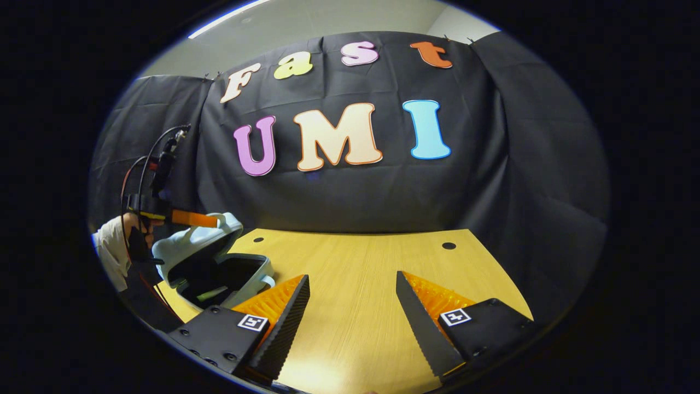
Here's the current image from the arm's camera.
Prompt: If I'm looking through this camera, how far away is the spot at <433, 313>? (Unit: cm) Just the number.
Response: 7

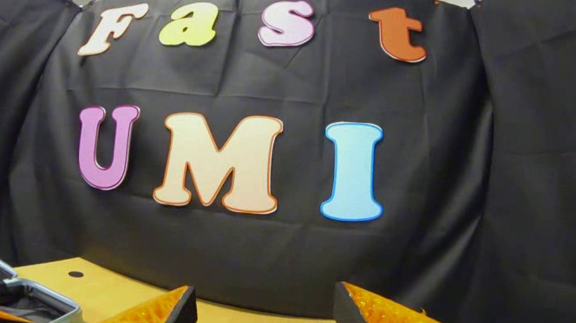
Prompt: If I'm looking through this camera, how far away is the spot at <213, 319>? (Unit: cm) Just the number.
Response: 60

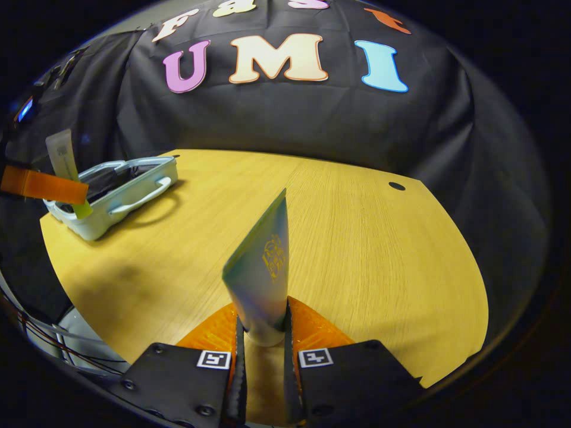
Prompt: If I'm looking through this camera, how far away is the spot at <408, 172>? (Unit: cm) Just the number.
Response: 62

